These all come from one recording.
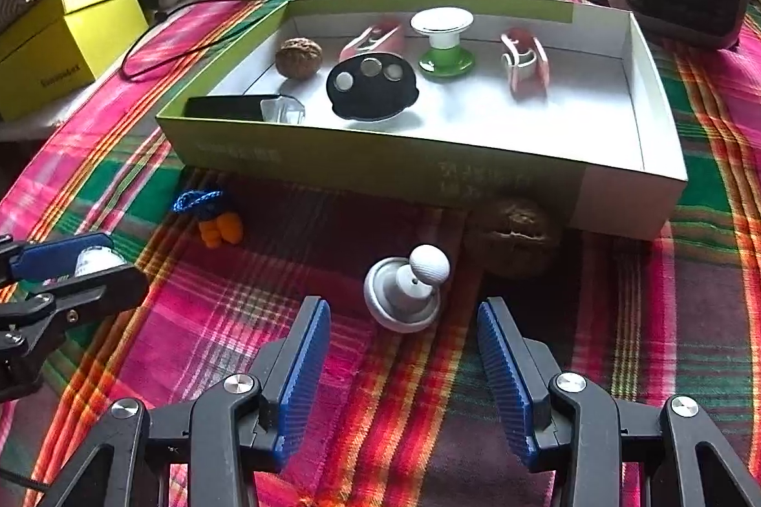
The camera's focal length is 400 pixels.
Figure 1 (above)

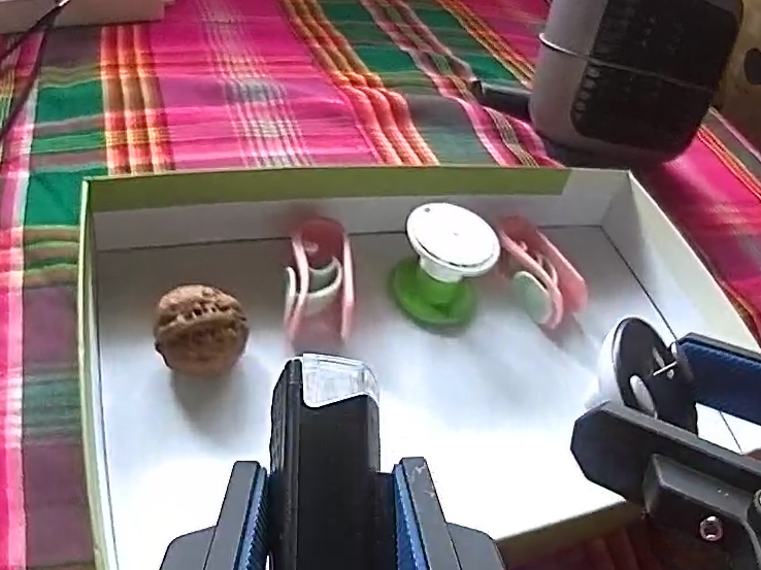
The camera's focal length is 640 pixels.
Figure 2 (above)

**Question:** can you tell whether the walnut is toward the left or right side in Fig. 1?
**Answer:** Right

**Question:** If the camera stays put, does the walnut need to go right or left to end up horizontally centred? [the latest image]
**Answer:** Right

